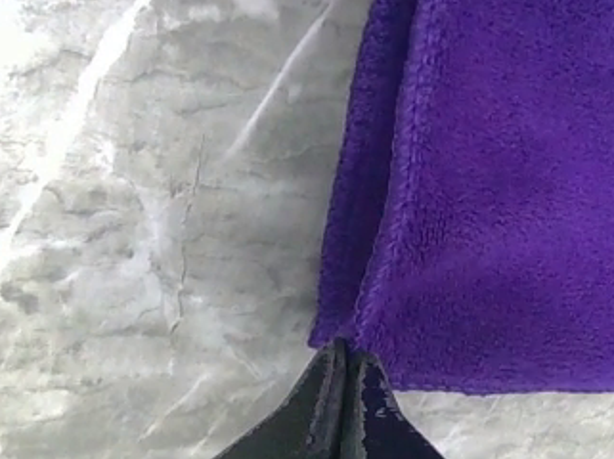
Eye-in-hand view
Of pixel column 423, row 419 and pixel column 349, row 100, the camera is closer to pixel column 349, row 100.
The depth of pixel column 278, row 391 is 191 mm.
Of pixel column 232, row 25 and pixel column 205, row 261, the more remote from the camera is pixel column 205, row 261.
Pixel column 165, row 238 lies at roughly 165 mm from the camera.
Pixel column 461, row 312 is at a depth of 177 mm.
